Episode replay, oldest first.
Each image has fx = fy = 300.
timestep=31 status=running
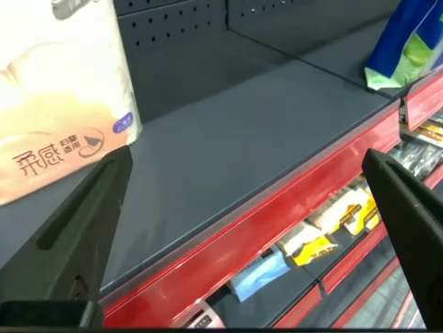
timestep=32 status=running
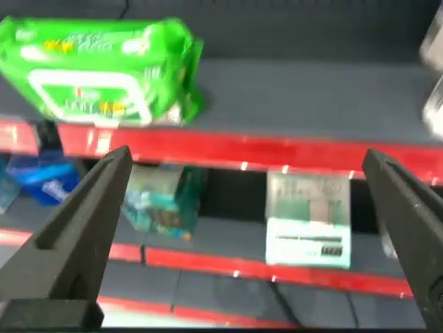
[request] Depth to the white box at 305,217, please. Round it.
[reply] 63 cm
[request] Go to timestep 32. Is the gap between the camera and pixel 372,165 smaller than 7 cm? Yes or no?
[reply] no
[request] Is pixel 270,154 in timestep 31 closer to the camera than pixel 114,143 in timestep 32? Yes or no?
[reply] yes
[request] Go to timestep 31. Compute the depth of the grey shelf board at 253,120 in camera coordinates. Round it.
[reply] 31 cm
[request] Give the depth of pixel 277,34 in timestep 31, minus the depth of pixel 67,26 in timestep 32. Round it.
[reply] 15 cm
